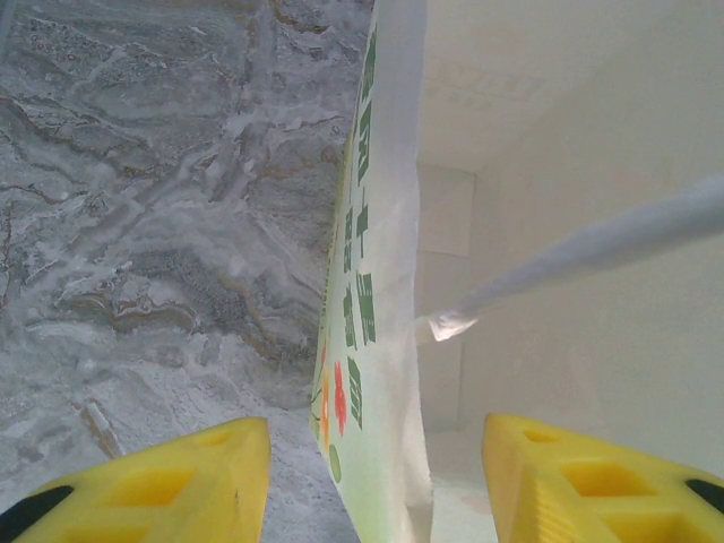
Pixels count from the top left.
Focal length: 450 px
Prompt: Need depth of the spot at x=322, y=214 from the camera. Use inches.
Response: 13.2

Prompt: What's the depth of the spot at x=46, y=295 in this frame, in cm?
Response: 29.0

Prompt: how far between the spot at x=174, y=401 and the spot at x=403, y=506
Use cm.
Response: 24.9

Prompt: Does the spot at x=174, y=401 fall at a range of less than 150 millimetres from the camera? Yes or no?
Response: No

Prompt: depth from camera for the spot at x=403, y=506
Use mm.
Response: 91

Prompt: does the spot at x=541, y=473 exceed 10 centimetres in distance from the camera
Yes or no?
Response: No

